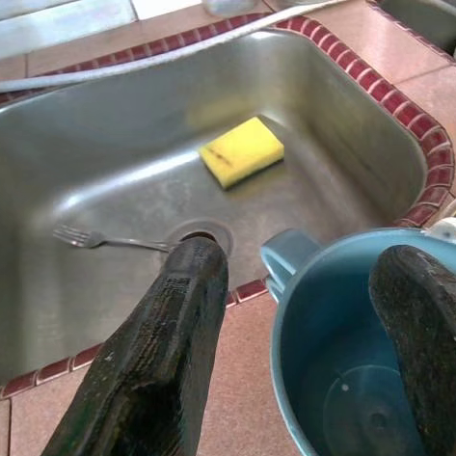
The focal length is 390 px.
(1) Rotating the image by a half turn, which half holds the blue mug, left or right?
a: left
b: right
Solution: a
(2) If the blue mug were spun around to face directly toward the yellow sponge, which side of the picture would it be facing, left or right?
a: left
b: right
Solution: a
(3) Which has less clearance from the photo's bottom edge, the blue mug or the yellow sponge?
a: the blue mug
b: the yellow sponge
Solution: a
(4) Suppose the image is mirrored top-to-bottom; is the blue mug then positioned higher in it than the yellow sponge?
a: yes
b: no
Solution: a
